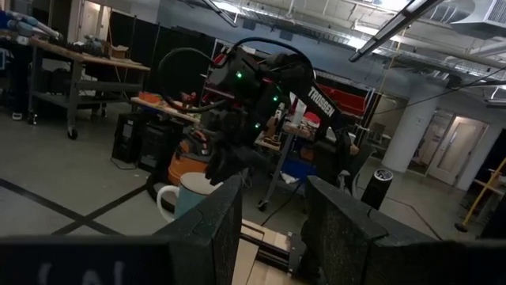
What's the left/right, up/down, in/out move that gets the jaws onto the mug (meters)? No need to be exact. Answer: 0.13 meters to the left, 0.19 meters down and 0.33 meters forward.
